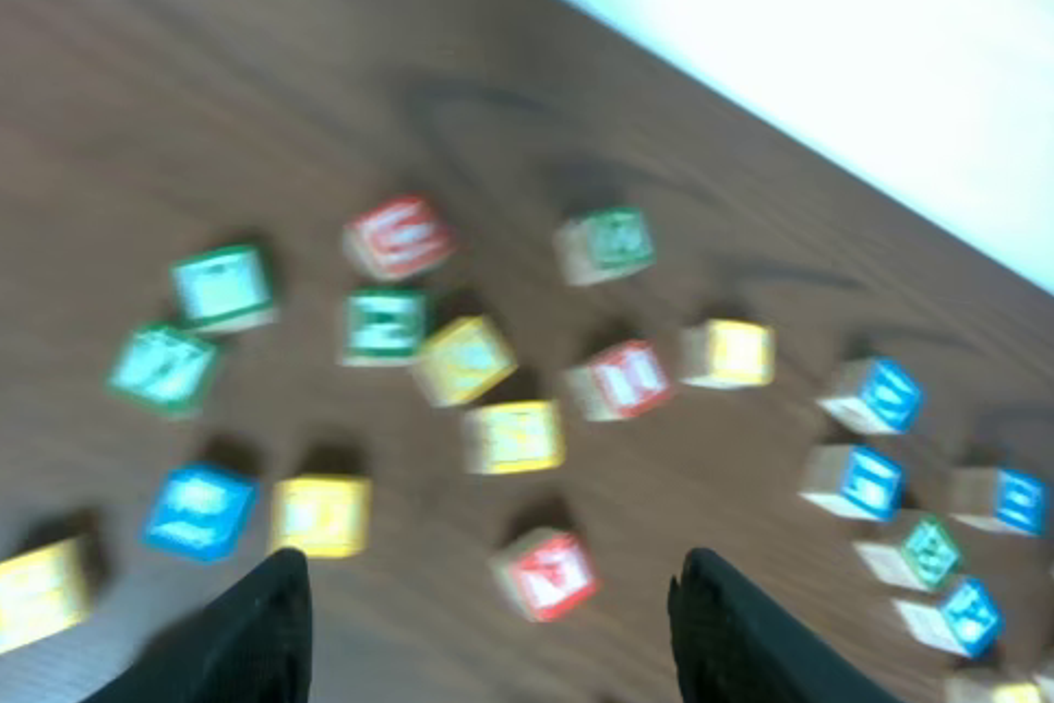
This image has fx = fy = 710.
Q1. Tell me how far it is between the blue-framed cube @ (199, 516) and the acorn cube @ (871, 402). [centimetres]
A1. about 33.3 centimetres

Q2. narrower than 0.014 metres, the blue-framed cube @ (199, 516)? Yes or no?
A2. no

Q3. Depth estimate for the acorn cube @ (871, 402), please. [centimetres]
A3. about 37.4 centimetres

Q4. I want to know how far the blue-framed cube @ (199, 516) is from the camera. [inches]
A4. about 10.8 inches

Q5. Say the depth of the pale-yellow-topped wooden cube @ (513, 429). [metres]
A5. about 0.317 metres

